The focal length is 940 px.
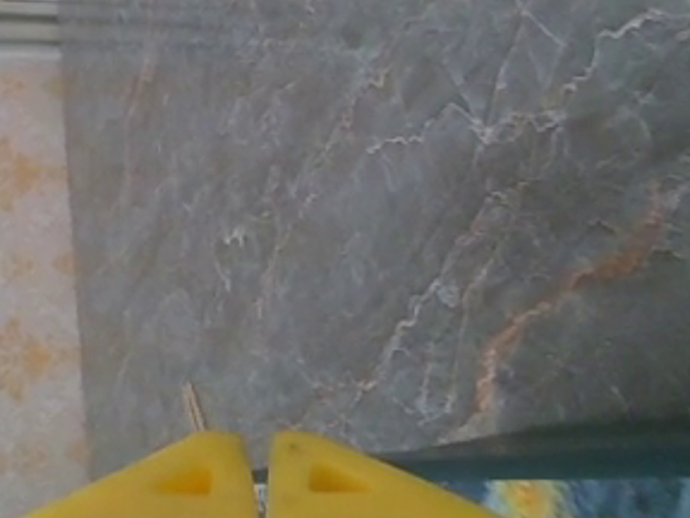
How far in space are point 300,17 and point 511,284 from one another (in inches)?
5.52

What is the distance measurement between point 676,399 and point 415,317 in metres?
0.09

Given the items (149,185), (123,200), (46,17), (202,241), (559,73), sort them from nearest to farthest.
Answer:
(559,73) → (202,241) → (149,185) → (123,200) → (46,17)

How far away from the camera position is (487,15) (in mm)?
242

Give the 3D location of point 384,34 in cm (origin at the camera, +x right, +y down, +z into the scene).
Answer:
(1.2, -6.9, 28.5)

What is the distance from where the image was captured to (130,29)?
0.51m

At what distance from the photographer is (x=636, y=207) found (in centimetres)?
20.7

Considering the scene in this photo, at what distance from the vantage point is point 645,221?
0.672ft

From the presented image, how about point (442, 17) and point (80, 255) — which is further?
point (80, 255)

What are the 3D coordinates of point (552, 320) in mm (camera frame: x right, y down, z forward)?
(49, 14, 233)

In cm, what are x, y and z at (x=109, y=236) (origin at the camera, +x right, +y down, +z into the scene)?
(-14.4, -1.4, 56.7)

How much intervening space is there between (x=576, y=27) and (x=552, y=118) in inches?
0.89

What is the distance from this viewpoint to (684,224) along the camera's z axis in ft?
0.64

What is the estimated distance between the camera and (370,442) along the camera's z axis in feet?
1.03

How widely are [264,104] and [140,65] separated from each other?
163 millimetres

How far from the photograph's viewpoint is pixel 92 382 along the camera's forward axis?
622mm

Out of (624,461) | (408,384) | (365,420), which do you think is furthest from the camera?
(365,420)

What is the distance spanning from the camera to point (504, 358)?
25.0 centimetres

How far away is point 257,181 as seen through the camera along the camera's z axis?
1.227 feet

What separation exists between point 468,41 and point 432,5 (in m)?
0.02

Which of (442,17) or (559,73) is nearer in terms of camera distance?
(559,73)

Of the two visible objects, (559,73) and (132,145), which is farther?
(132,145)

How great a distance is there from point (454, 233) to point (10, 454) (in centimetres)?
52.7
